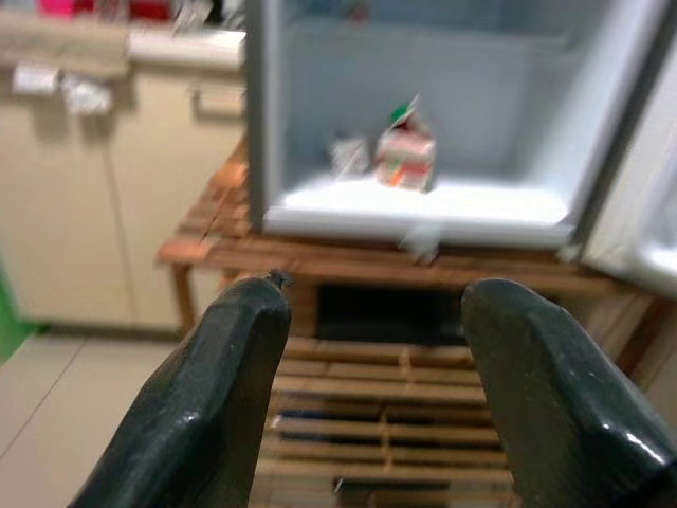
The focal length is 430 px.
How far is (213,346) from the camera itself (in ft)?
0.22

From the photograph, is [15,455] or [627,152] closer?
[627,152]

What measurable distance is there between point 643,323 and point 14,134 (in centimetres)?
115.1

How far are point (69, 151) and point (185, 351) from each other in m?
1.01

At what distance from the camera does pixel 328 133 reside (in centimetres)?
62.8

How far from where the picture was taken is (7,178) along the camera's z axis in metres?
0.91

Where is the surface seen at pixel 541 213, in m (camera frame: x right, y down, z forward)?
(0.244, -0.047, 0.519)

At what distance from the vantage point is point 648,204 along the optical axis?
377mm

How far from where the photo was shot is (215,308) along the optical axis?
0.251 ft

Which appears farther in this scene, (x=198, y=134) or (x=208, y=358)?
(x=198, y=134)

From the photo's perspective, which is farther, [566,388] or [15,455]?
[15,455]

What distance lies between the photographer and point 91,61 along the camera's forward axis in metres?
0.80

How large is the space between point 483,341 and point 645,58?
45.7 centimetres

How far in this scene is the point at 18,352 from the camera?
1.09m

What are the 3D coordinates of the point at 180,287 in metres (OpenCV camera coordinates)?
(-0.179, 0.040, 0.472)

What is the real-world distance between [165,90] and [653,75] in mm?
793

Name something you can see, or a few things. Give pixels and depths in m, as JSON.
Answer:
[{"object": "carton", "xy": [402, 159], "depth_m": 0.530}]

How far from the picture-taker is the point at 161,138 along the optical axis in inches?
34.49
